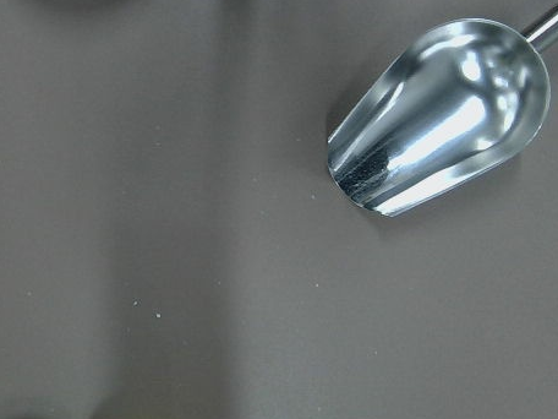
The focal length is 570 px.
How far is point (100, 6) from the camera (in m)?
0.435
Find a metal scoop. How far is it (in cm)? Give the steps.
Position in the image: (459, 103)
Edge pixels: (442, 25), (510, 157)
Size in the image = √((510 - 442)² + (157 - 25)²) = 148 px
Physical size ≈ 9.6 cm
Distance from the camera = focal length × physical size / size in the image = 570 × 9.6 / 148 = 37.0 cm
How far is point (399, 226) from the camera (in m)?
0.400
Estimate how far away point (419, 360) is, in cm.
39.3
